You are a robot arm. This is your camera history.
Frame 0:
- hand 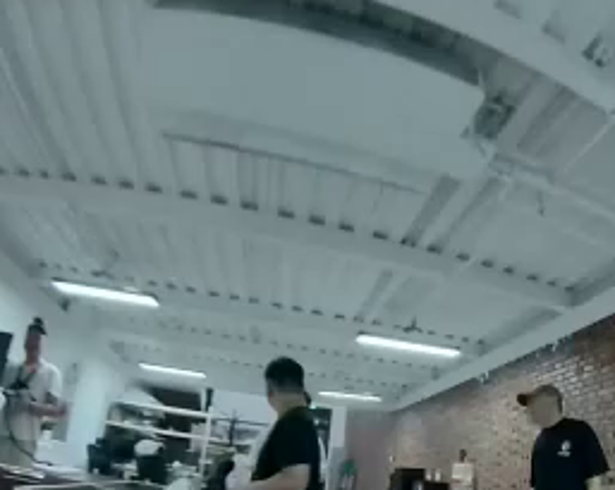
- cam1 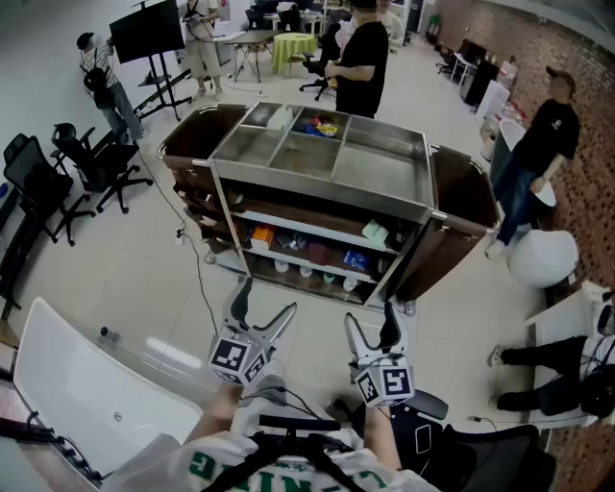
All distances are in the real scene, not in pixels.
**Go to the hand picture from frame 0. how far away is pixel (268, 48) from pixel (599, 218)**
2.26 metres.

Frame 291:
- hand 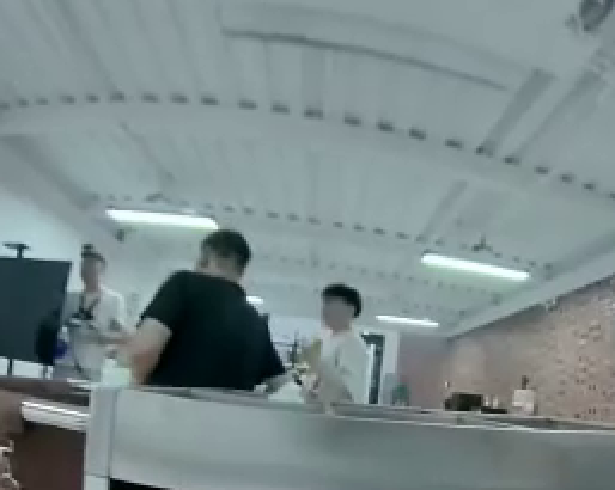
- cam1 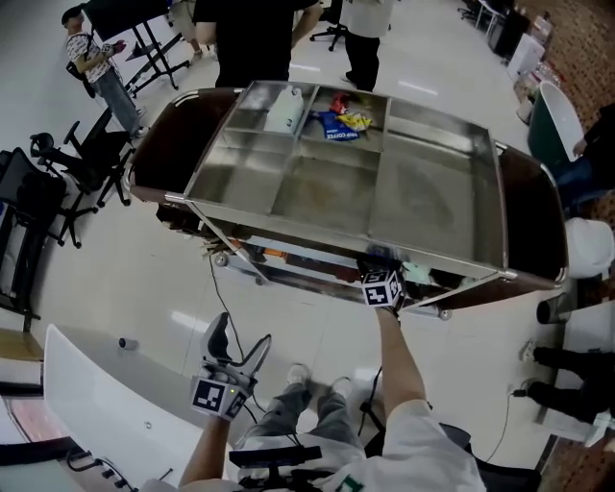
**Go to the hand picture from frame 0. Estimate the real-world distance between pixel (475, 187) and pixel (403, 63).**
1.20 metres.

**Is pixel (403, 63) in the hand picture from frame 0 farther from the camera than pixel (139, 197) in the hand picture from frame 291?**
No.

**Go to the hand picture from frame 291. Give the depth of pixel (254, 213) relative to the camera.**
4.48 metres.

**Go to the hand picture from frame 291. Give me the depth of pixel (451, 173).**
2.71 metres.

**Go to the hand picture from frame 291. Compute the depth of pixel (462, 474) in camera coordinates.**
0.25 metres.

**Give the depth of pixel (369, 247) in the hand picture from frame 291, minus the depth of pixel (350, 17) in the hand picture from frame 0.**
2.81 metres.

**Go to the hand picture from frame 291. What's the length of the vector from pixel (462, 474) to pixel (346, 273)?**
5.04 metres.

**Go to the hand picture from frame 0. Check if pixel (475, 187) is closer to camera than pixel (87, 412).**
Yes.

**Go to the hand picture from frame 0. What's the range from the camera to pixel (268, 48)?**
1.51 metres.

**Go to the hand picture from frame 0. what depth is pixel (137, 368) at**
5.53 metres.

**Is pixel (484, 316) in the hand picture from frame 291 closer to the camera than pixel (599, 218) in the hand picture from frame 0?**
No.

